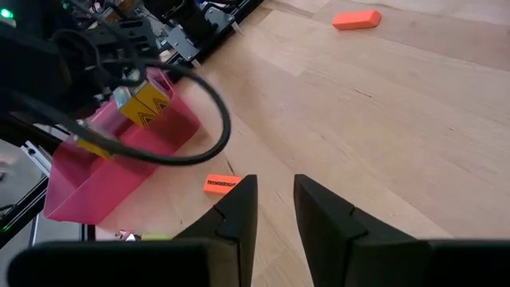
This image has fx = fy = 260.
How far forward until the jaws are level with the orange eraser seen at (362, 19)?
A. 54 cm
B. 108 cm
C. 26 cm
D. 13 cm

C.

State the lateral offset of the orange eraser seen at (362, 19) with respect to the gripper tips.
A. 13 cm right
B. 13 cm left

A.

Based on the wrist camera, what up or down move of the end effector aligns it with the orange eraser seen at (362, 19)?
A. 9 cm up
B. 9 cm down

A.

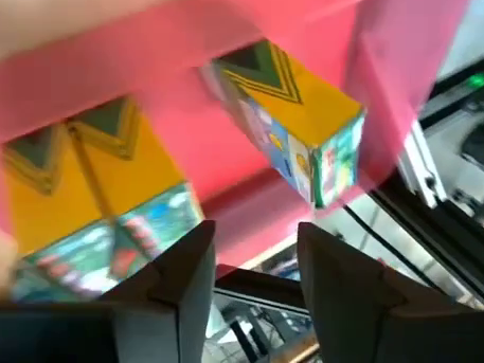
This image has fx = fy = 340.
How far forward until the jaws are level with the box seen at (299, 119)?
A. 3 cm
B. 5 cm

A.

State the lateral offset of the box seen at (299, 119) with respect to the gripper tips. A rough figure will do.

2 cm right.

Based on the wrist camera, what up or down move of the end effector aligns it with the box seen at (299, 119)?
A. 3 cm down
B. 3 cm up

B.

